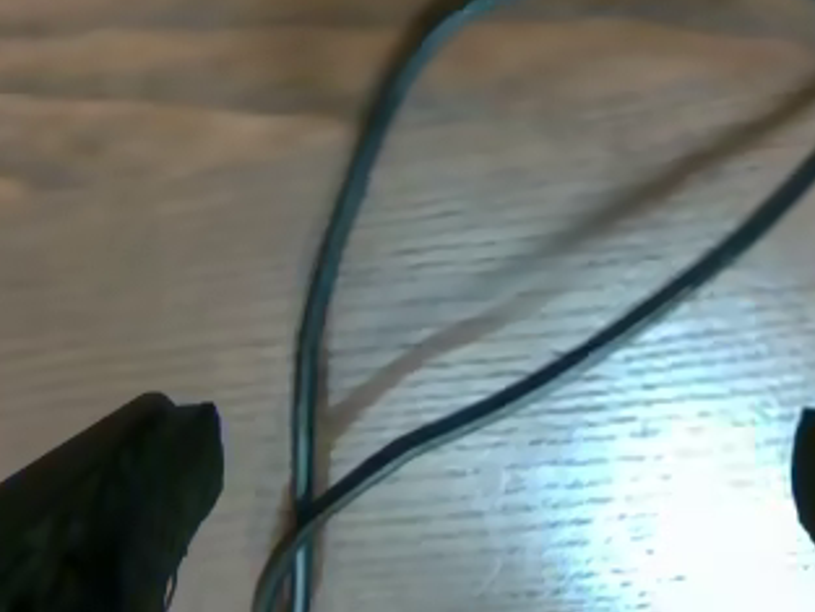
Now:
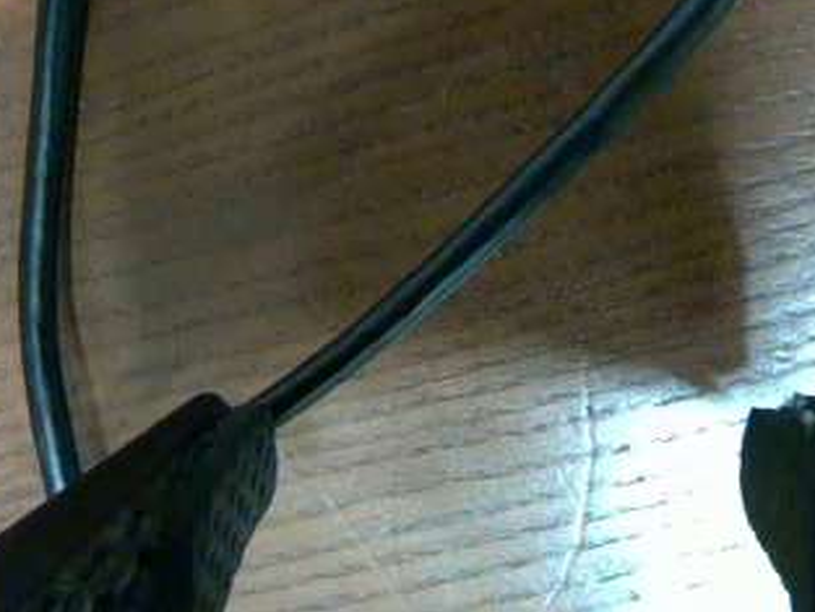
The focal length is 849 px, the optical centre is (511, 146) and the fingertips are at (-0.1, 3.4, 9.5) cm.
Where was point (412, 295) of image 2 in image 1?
[558, 363]
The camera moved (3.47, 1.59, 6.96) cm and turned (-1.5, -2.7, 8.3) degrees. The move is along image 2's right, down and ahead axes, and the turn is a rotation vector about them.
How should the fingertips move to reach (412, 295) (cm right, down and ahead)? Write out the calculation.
Match in image 1: (558, 363)
Lens distortion: small
Without the rotation = (558, 363) rotated by (1.5, 2.7, -8.3) degrees = (627, 329)
Shift in x = 627 - 412 = 215 px
Pixels from centre = 627 - 511 = 116 px
Depth = (focal length * move right - pixels from centre * move ahead) / shift = (849 * 3.47 - 116 * 6.96) / 215 = (2946.03 - 807.36) / 215 = 2138.67 / 215 = 9.9 cm
Right of the camera = (x - centre x) * depth / focal length = (412 - 511) * 9.9 / 849 = -1.2 cm
Down from the camera = (y - centre y) * depth / focal length = (295 - 146) * 9.9 / 849 = 1.7 cm
From the fingertips = (right, down, depth) - fingertips = (-1.2, 1.7, 9.9) - (-0.1, 3.4, 9.5) = (-1.1, -1.7, 0.4) cm
Between the fingers? maybe
